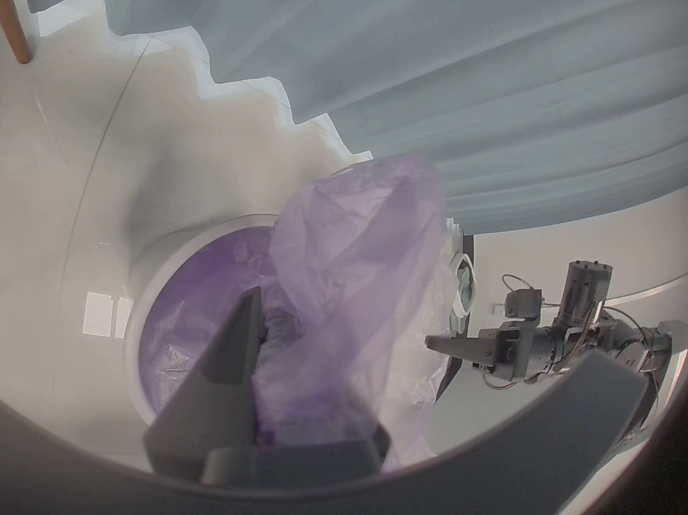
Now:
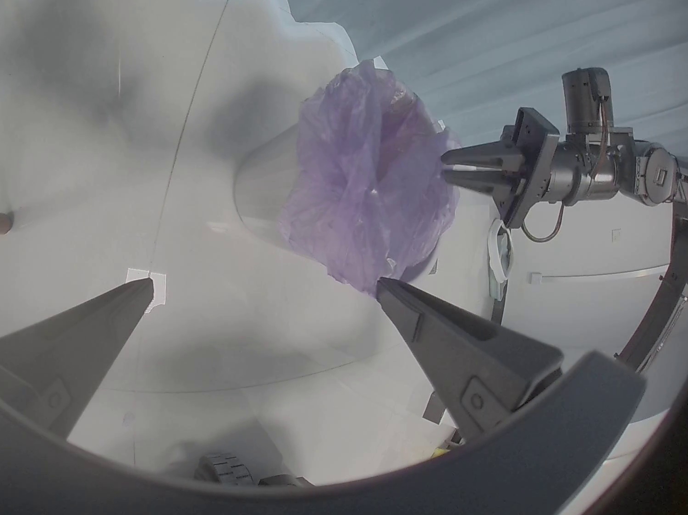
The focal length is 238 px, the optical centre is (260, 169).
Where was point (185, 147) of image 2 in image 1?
[77, 243]
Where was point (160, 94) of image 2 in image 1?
[52, 186]
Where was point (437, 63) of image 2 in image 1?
[386, 122]
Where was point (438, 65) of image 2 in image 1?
[387, 124]
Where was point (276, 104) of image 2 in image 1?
[184, 184]
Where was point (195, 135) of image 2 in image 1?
[88, 229]
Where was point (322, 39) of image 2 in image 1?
[254, 95]
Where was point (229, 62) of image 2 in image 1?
[131, 139]
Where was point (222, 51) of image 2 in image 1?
[123, 126]
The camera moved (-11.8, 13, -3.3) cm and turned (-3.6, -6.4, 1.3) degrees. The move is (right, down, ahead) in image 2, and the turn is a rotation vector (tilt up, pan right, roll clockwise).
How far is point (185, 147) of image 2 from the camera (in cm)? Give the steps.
In image 1: (77, 243)
Lens distortion: too large to triangulate
Estimated depth ≈ 35.7 cm
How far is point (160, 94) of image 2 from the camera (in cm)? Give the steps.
In image 1: (52, 186)
Lens distortion: too large to triangulate
Estimated depth ≈ 34.7 cm
